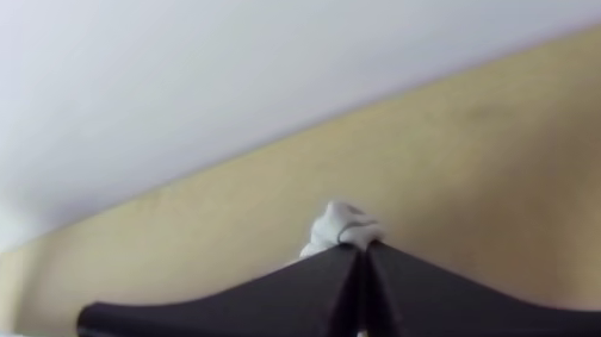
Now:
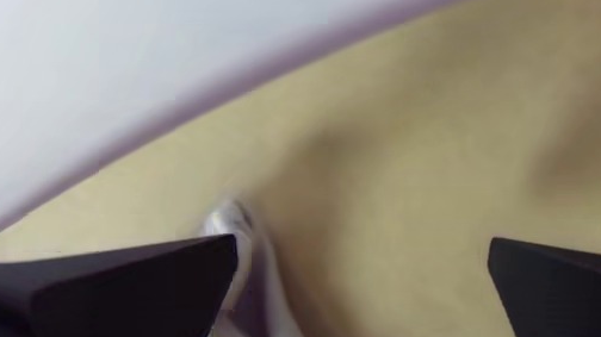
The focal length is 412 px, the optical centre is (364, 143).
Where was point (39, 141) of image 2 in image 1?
[228, 113]
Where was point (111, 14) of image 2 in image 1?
[328, 16]
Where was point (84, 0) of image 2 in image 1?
[312, 0]
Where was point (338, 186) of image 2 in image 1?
[481, 141]
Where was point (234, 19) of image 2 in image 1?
[412, 38]
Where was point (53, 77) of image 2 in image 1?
[265, 57]
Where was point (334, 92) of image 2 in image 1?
[481, 88]
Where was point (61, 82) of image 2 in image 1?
[270, 63]
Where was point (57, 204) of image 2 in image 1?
[229, 167]
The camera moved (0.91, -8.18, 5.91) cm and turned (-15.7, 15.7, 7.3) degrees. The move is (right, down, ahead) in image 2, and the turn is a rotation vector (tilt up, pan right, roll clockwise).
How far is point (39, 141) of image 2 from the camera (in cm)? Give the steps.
Match in image 1: (228, 113)
Lens distortion: too large to triangulate
Depth by eye ≈ 19.8 cm
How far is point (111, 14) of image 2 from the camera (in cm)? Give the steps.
Match in image 1: (328, 16)
Lens distortion: too large to triangulate
Depth by eye ≈ 14.9 cm
